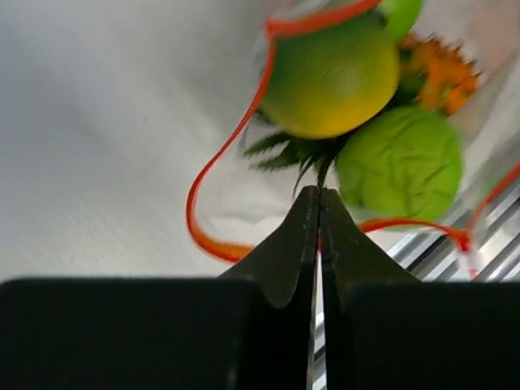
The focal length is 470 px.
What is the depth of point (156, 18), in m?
0.35
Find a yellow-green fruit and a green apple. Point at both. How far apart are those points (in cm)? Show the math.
Yellow-green fruit: at (327, 76), depth ≈ 21.4 cm
Green apple: at (406, 162), depth ≈ 24.1 cm
Difference in the image plane ≈ 5.8 cm
Depth difference = 24.1 - 21.4 = 2.7 cm
Total distance = sqrt(difference in the image plane^2 + depth difference^2) = sqrt(5.8^2 + 2.7^2) = 6.4 cm
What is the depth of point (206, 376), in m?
0.03
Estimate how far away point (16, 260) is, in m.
0.32
